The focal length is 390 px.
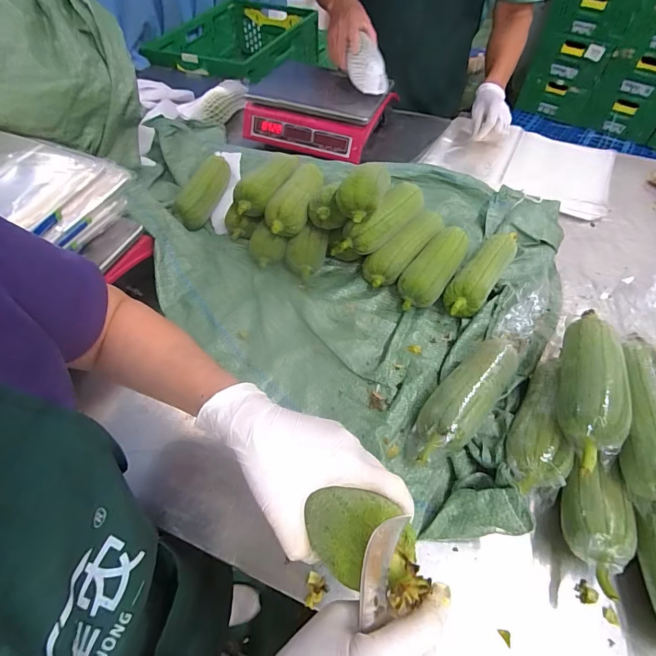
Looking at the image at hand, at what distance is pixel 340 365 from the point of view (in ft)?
1.813

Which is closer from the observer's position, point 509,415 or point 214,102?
point 509,415

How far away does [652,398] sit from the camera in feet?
1.373

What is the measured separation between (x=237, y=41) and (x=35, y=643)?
1946 millimetres

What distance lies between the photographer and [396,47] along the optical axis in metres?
1.010

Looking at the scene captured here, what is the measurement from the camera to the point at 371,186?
1.735 ft

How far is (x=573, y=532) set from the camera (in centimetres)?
39.5

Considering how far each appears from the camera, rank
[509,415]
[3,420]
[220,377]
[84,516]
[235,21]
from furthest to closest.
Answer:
1. [235,21]
2. [509,415]
3. [220,377]
4. [84,516]
5. [3,420]

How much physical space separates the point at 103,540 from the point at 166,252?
0.457m

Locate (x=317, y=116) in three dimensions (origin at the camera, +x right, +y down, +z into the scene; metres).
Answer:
(-0.022, -0.454, 0.831)

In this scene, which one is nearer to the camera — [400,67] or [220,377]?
[220,377]

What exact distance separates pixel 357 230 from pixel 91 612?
1.672ft

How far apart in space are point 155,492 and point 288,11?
174.1cm

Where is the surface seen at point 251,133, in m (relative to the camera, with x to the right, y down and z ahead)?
(-0.174, -0.443, 0.880)

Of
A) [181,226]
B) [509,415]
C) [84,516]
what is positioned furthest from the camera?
[181,226]

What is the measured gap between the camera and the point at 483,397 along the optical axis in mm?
462

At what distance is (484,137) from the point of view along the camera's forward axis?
89.0cm

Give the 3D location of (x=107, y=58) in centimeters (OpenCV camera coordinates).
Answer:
(-33.3, -40.6, 58.2)

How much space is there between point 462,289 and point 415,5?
789 mm

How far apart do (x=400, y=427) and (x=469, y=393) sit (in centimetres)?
9.4

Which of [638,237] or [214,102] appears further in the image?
[214,102]

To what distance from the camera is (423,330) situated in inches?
23.16

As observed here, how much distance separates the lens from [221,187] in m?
0.724
